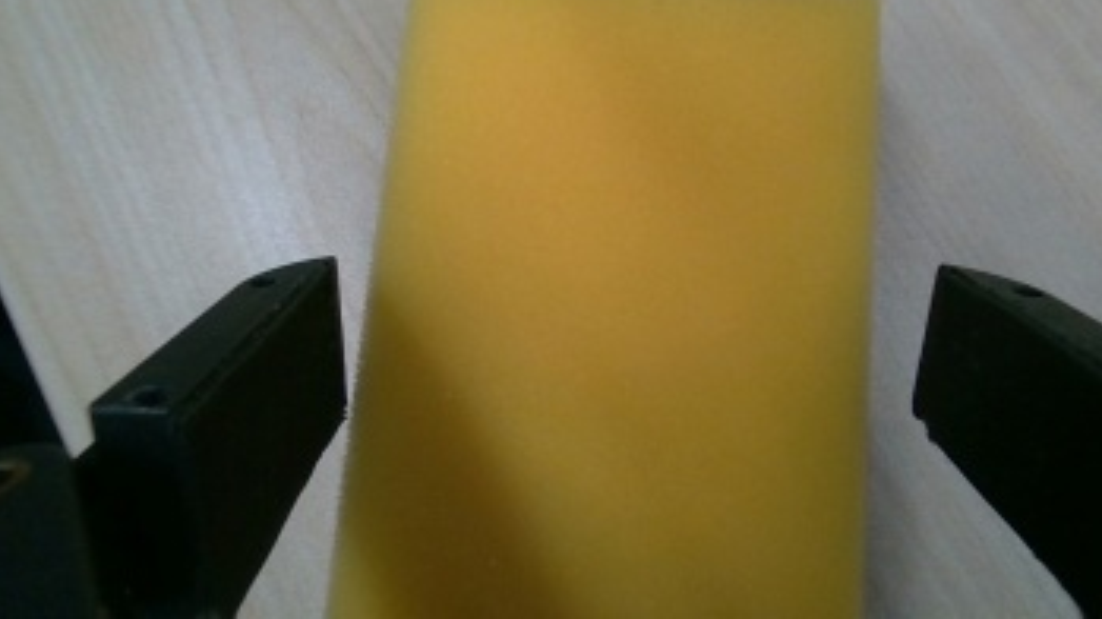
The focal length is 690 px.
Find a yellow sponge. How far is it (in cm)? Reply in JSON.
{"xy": [620, 288], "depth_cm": 9.7}
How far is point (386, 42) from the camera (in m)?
0.135
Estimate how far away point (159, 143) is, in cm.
13.5
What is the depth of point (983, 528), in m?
0.114
